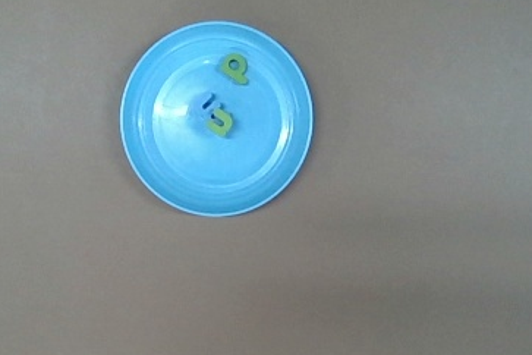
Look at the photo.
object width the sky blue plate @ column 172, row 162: 20 cm
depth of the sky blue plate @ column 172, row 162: 62 cm
